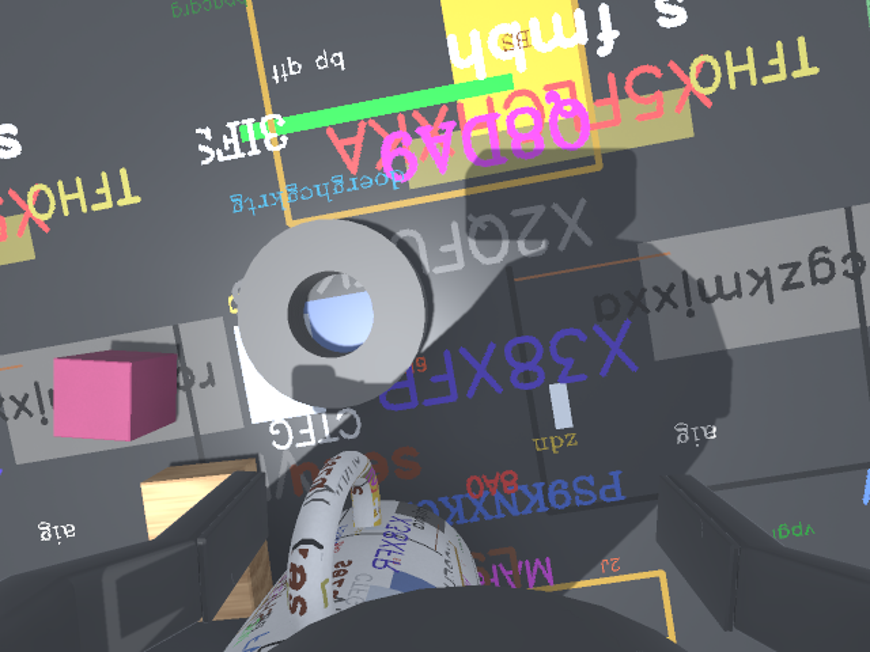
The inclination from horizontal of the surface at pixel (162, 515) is 0°.
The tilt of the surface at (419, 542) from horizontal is 85°.
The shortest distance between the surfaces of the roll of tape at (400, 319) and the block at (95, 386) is 3.6 centimetres.
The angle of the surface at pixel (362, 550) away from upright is 4°.
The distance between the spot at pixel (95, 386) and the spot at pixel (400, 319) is 11.1 centimetres.
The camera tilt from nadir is 4°.
